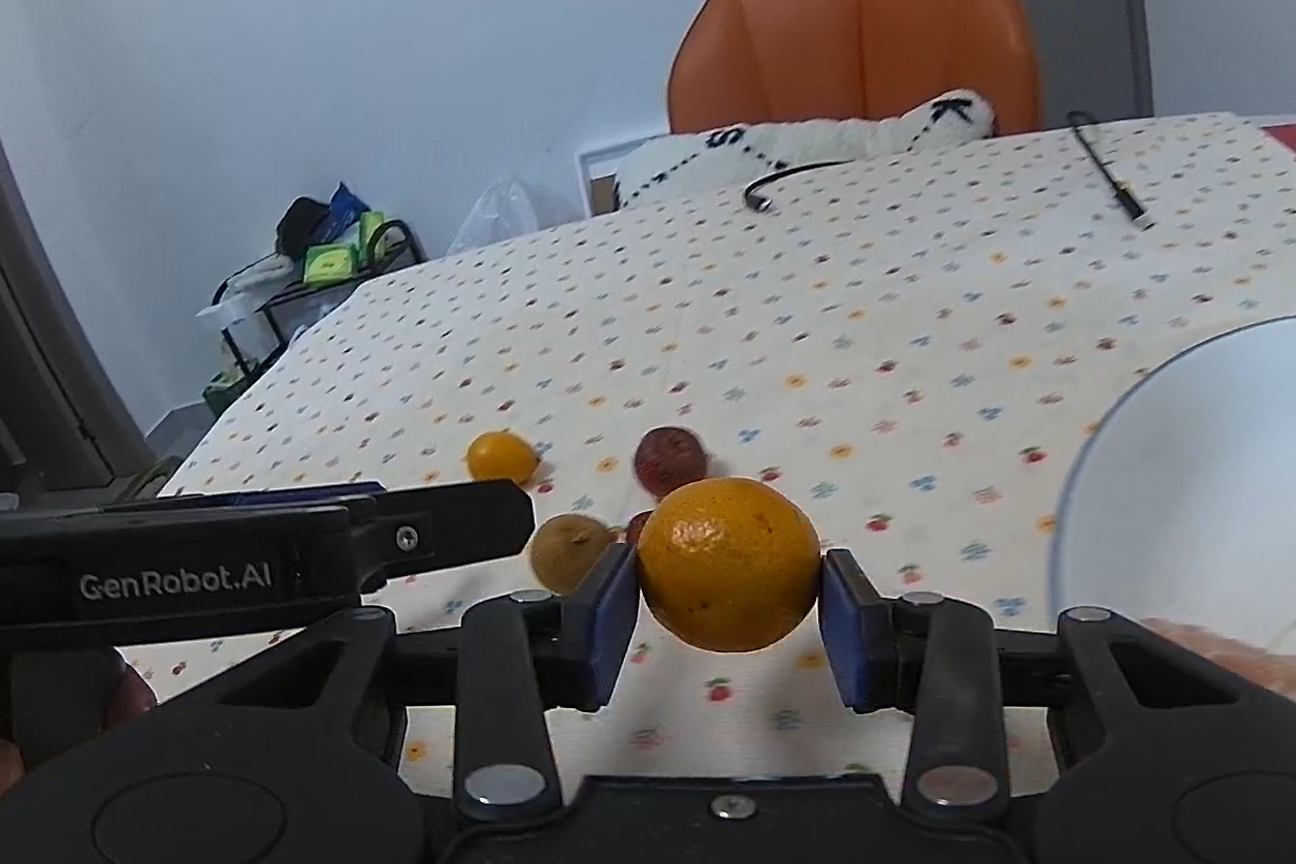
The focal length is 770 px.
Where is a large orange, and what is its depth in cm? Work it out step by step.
Location: (724, 552)
Edges: (729, 478), (729, 651)
Size in the image = 651 - 478 = 173 px
Real size ≈ 3.0 cm
Distance = focal length * real size / size in the image = 770 * 3.0 / 173 = 13.4 cm
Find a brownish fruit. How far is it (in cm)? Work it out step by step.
Location: (668, 459)
Edges: (636, 473), (701, 442)
Size in the image = sqrt((701 - 636)^2 + (473 - 442)^2) = 72 px
Real size ≈ 2.4 cm
Distance = focal length * real size / size in the image = 770 * 2.4 / 72 = 25.7 cm
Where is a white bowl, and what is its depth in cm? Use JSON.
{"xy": [1224, 501], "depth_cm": 18.0}
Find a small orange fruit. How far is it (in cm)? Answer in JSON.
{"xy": [495, 454], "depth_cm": 28.4}
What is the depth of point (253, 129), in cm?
172.2
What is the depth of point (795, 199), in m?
0.491
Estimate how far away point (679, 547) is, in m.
0.124
